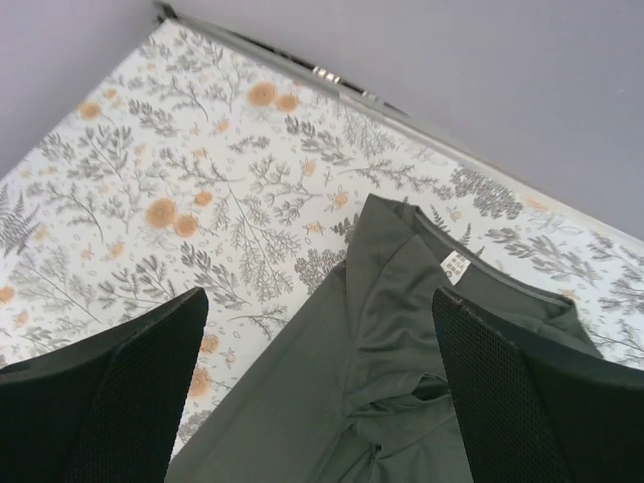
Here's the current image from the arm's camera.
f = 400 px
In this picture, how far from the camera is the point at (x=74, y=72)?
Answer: 60 centimeters
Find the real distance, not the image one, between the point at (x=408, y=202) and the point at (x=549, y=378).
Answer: 37 centimeters
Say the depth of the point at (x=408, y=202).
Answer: 43 centimeters
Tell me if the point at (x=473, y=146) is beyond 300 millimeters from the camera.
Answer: yes
